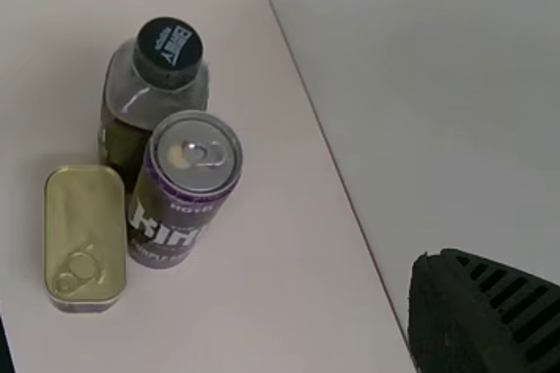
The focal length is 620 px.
If this photo were printed as a transparency, would the tin at column 84, row 197 appear on the right or left when viewed face-down?

right

Sorting the bottle at column 158, row 73 and the can at column 192, row 159 by pixel row counted from the top, largest first, which ends up first in the list: the bottle at column 158, row 73 or the can at column 192, row 159?

the can

If the frame stays fixed, which way must the picture move to put the can at column 192, row 159 in the centre, left or right?

right

A scan reads the image's pixels row by row starting from the bottom. Which does it reach first, the can at column 192, row 159 or the bottle at column 158, row 73?

the can

